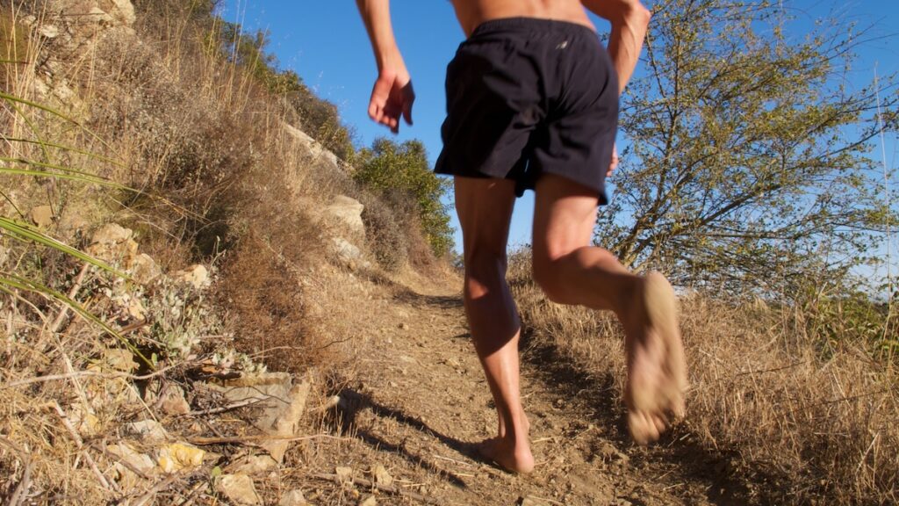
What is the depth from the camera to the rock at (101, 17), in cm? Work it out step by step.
Edge pixels: (88, 10), (111, 25)
True size parallel to the image plane ≈ 19.3 cm
Size in pixels = √((111 - 88)² + (25 - 10)²) = 27 px
Focal length ≈ 550 px
Distance from the camera = focal length · true size / size in pixels = 550 · 19.3 / 27 = 393.1 cm
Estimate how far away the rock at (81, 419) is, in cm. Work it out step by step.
Edge pixels: (67, 410), (98, 430)
True size parallel to the image plane ≈ 8.0 cm
Size in pixels = √((98 - 67)² + (430 - 410)²) = 37 px
Distance from the camera = focal length · true size / size in pixels = 550 · 8.0 / 37 = 118.9 cm
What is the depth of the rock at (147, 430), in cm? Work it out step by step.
Edge pixels: (131, 422), (166, 439)
True size parallel to the image plane ≈ 9.8 cm
Size in pixels = √((166 - 131)² + (439 - 422)²) = 39 px
Distance from the camera = focal length · true size / size in pixels = 550 · 9.8 / 39 = 138.2 cm
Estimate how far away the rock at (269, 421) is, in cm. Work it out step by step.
Edge pixels: (211, 386), (311, 386)
True size parallel to the image plane ≈ 32.4 cm
Size in pixels = 311 - 211 = 100 px
Distance from the camera = focal length · true size / size in pixels = 550 · 32.4 / 100 = 178.2 cm
